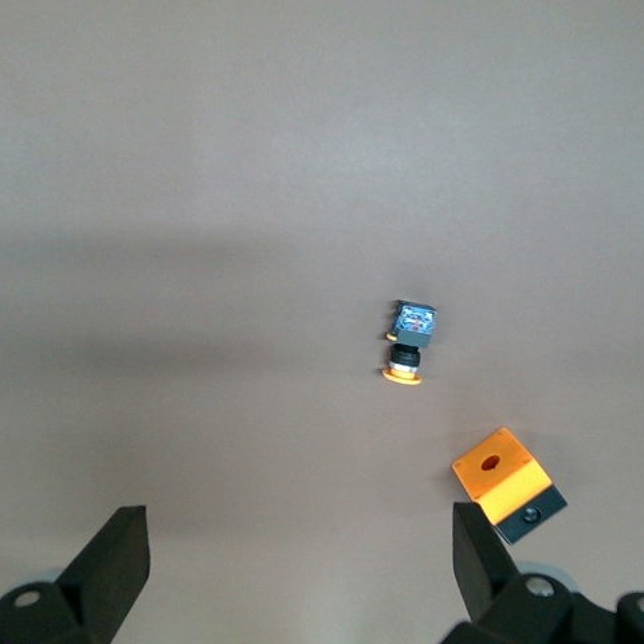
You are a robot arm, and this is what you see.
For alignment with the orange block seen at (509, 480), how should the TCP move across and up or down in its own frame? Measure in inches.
7.0 to the right; 5.0 down
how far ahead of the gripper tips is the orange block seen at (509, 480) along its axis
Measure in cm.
31.1
